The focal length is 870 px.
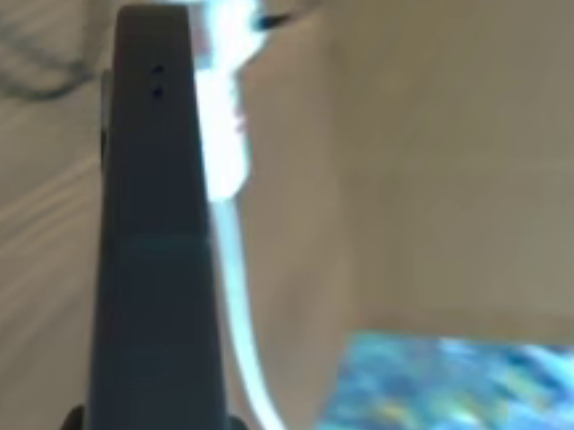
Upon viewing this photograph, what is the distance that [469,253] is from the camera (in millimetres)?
1029

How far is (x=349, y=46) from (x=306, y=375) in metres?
0.360

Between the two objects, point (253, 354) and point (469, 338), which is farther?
point (469, 338)

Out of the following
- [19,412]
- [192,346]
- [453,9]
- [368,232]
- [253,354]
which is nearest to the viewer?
[192,346]

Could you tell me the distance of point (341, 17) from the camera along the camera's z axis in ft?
3.148

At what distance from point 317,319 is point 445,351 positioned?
0.805 ft

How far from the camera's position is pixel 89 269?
0.505 meters

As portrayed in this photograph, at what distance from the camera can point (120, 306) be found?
0.076 metres

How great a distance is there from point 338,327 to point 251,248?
0.289 metres

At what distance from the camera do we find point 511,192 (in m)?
0.985

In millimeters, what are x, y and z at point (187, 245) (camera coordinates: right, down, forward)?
(-10, 3, 84)

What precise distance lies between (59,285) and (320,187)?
0.504 m

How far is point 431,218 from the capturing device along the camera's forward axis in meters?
1.026

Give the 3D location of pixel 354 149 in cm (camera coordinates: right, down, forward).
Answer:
(7.5, -7.7, 101.8)

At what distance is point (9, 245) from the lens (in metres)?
0.431

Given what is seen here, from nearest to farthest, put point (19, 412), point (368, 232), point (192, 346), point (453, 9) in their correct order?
point (192, 346) → point (19, 412) → point (453, 9) → point (368, 232)

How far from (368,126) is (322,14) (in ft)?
0.452

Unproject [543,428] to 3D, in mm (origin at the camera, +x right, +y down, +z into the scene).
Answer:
(304, 256, 1117)

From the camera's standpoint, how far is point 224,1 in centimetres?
56.4

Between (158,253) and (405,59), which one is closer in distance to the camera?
(158,253)

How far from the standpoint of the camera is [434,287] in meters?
1.060

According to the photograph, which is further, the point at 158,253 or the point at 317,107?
the point at 317,107

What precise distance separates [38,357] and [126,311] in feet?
1.336
